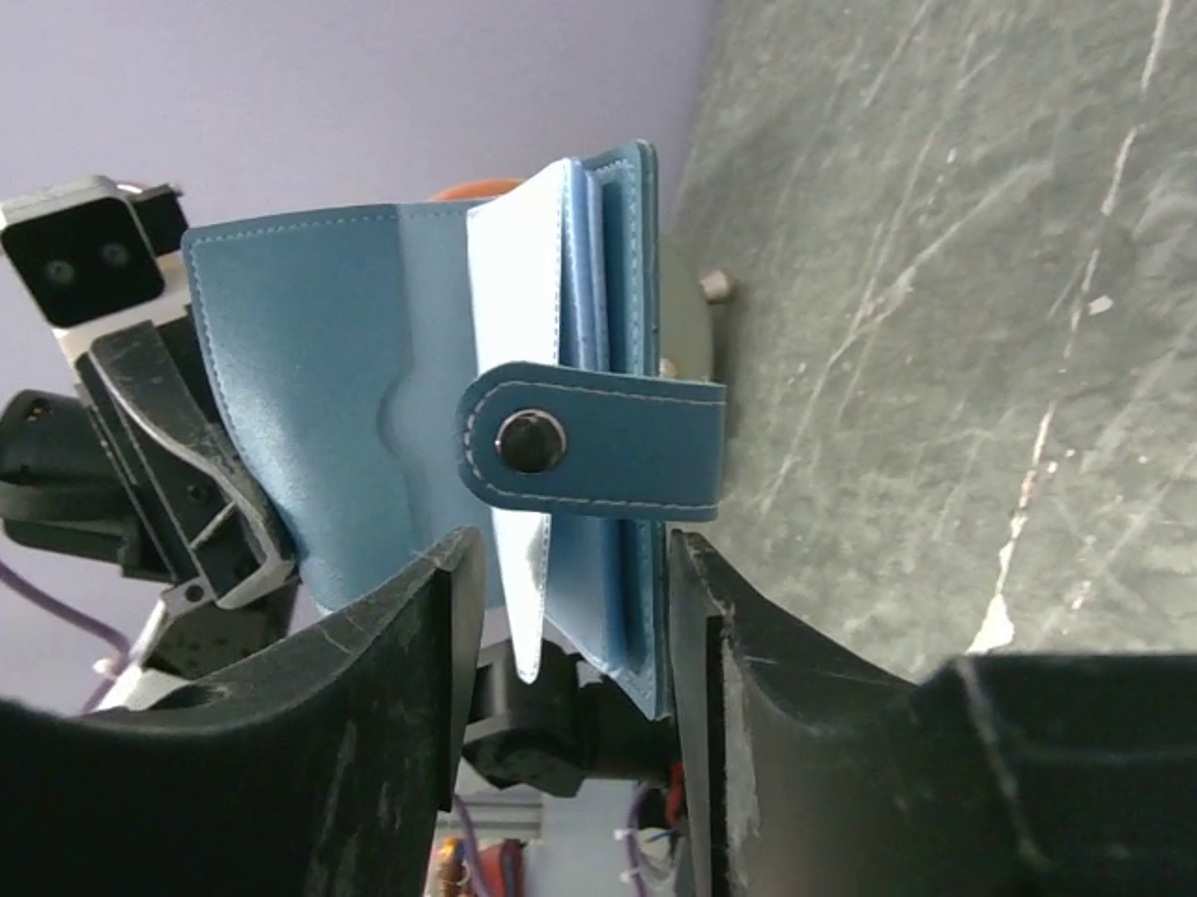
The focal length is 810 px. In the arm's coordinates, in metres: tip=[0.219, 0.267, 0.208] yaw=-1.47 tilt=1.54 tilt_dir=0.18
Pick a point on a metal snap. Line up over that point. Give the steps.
Metal snap: at (530, 443)
Going straight down, the gripper lands at: (576, 546)
Error right in the picture ≈ 0.035 m (as if seen from straight overhead; perspective puts the point's pixel left of the landing spot)
Error up in the picture ≈ -0.005 m (as if seen from straight overhead; perspective puts the point's pixel above the landing spot)
Picture right, in the arm's axes = (cos(yaw), sin(yaw)) = (cos(-1.47), sin(-1.47)) = (0.101, -0.995)
Picture up, in the arm's axes = (-sin(yaw), cos(yaw)) = (0.995, 0.101)
Move = error right · picture right + error up · picture up = 0.035 · (0.101, -0.995) + (-0.005) · (0.995, 0.101) = (-0.001, -0.035) m
New position = tip + move = (0.219, 0.267) + (-0.001, -0.035) = (0.218, 0.232) m
Distance to move = √((-0.001)² + (-0.035)²) = 0.035 m
Lined up already (within 0.02 m)? 0.035 ≥ 0.02, so no
